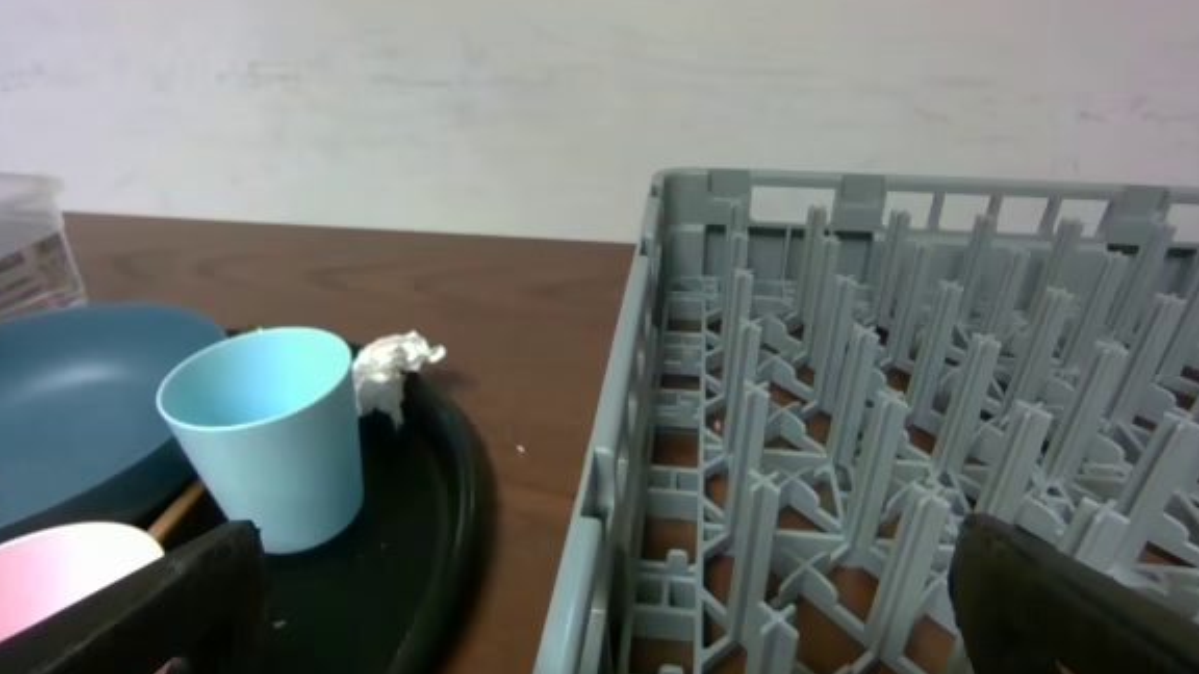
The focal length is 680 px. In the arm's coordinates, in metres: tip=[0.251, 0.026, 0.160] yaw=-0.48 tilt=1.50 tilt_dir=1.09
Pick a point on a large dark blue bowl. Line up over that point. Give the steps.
Large dark blue bowl: at (65, 456)
Spot straight below the gripper: below the image
Gap right in the image ≈ -0.299 m
Gap up in the image ≈ 0.220 m
Image right, in the arm's axes = (cos(yaw), sin(yaw)) = (cos(-0.48), sin(-0.48)) = (0.887, -0.462)
Image up, in the arm's axes = (-sin(yaw), cos(yaw)) = (0.462, 0.887)
Move = gap right × image right + gap up × image up = -0.299 × (0.887, -0.462) + 0.220 × (0.462, 0.887) = (-0.164, 0.333) m
Goal = tip + move = (0.251, 0.026) + (-0.164, 0.333) = (0.087, 0.359) m
Distance to move = √((-0.164)² + 0.333²) = 0.371 m
Lined up already (within 0.02 m)? 0.371 ≥ 0.02, so no
